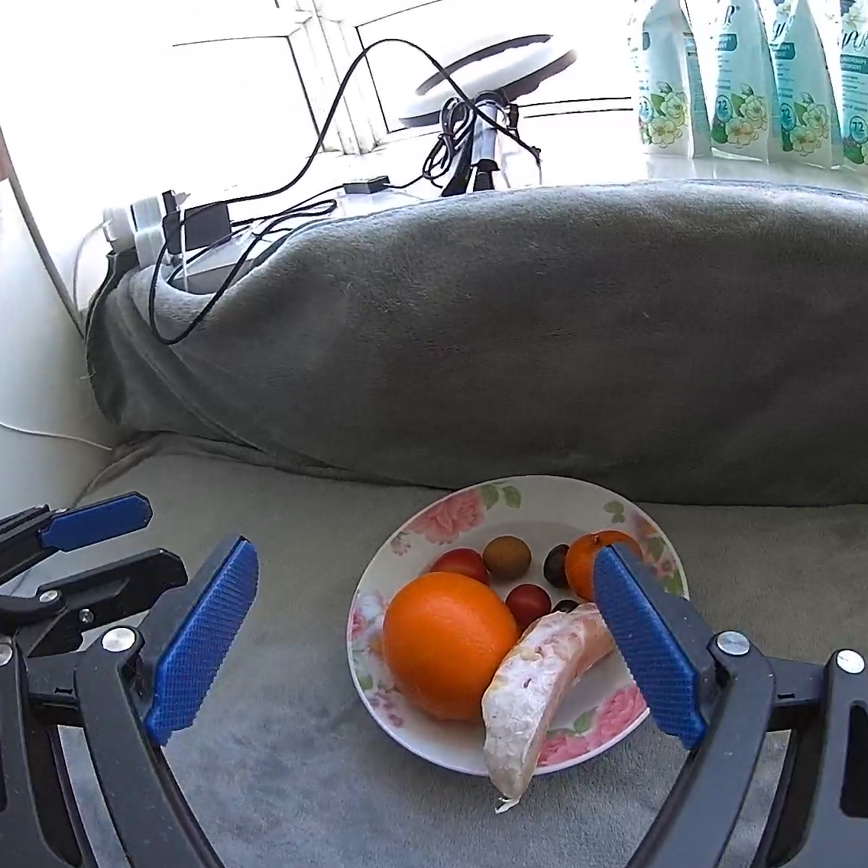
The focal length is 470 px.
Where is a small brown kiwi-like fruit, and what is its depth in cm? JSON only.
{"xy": [505, 556], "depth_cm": 25.4}
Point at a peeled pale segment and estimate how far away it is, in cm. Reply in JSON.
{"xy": [561, 646], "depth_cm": 16.7}
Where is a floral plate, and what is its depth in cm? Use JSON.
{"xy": [548, 512], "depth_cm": 27.2}
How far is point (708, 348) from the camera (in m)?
0.20
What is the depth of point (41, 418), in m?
0.42
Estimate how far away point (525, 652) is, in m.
0.17
